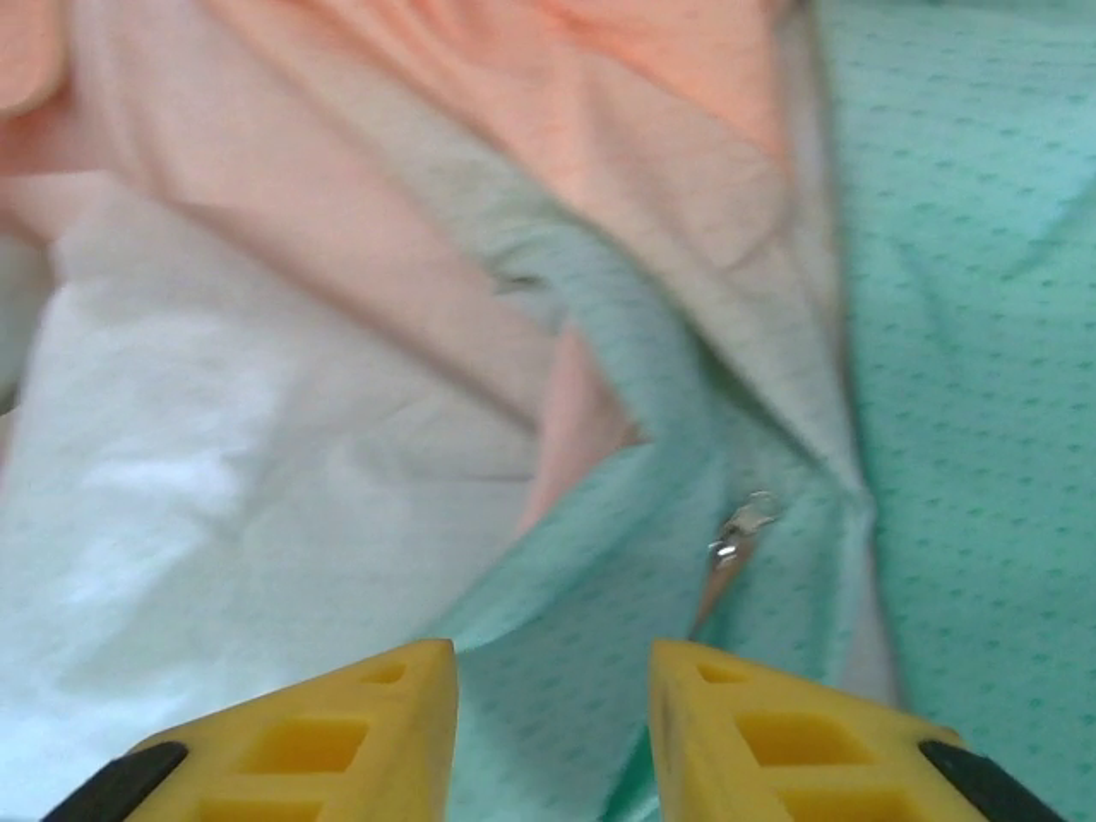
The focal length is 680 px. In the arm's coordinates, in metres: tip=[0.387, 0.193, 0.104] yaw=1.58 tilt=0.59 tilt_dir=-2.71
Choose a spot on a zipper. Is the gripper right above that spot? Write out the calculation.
Zipper: at (732, 548)
Where the gripper would land: (612, 605)
Error right in the picture ≈ 0.024 m
Error up in the picture ≈ 0.010 m
Picture right, in the arm's axes = (cos(yaw), sin(yaw)) = (cos(1.58), sin(1.58)) = (-0.009, 1.000)
Picture up, in the arm's axes = (-sin(yaw), cos(yaw)) = (-1.000, -0.009)
Move = error right × picture right + error up × picture up = 0.024 × (-0.009, 1.000) + 0.010 × (-1.000, -0.009) = (-0.010, 0.024) m
Target = tip + move = (0.387, 0.193) + (-0.010, 0.024) = (0.377, 0.217) m
Length of the move = √((-0.010)² + 0.024²) = 0.026 m
Lined up (within 0.02 m)? 0.026 ≥ 0.02, so no
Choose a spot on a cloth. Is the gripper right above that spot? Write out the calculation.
Cloth: at (271, 500)
Where the gripper would land: (612, 605)
Error right in the picture ≈ -0.089 m
Error up in the picture ≈ 0.021 m
Picture right, in the arm's axes = (cos(yaw), sin(yaw)) = (cos(1.58), sin(1.58)) = (-0.009, 1.000)
Picture up, in the arm's axes = (-sin(yaw), cos(yaw)) = (-1.000, -0.009)
Move = error right × picture right + error up × picture up = -0.089 × (-0.009, 1.000) + 0.021 × (-1.000, -0.009) = (-0.020, -0.089) m
Target = tip + move = (0.387, 0.193) + (-0.020, -0.089) = (0.367, 0.104) m
Length of the move = √((-0.020)² + (-0.089)²) = 0.091 m
Lined up (within 0.02 m)? 0.091 ≥ 0.02, so no
